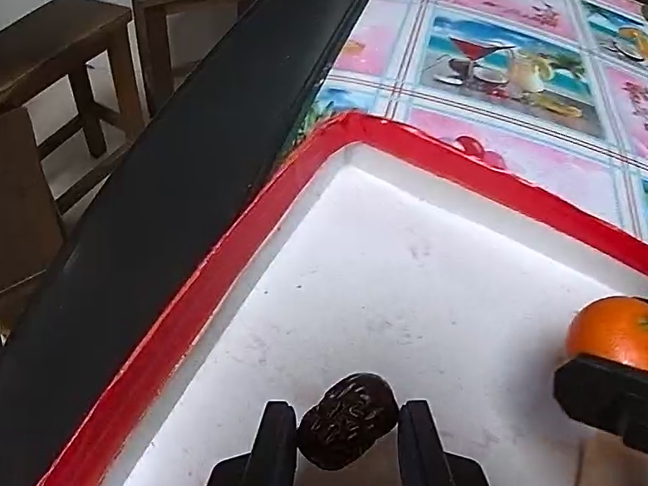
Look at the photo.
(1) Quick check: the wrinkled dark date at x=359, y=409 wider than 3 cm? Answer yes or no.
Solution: no
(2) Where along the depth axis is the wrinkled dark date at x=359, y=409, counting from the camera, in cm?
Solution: 11.8 cm from the camera.
